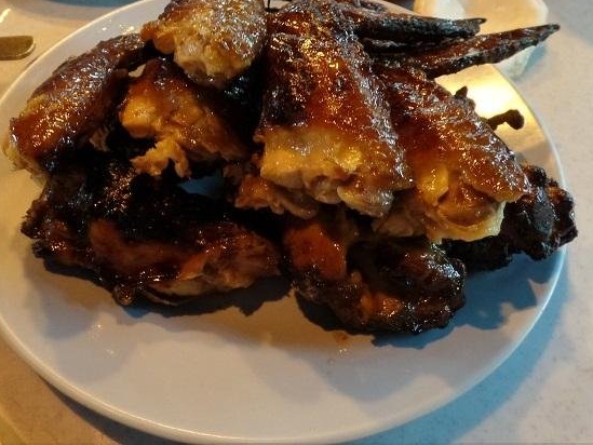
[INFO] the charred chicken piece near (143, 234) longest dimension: 3.5 in.
